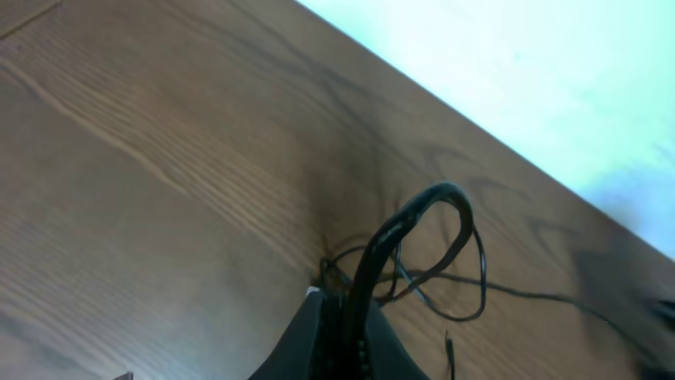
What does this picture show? A dark cord lies looped and tangled on a brown wood-grain surface, with a dark gripper reaching in from the bottom edge and a bright pale area at the upper right.
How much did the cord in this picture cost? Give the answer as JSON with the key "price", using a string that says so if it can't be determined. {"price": "cannot tell from the photo"}
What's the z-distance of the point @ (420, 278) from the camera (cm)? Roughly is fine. The camera is 45 cm from the point @ (420, 278).
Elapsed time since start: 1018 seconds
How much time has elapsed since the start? 1018 seconds
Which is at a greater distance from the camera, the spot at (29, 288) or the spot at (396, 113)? The spot at (396, 113) is the farther one.
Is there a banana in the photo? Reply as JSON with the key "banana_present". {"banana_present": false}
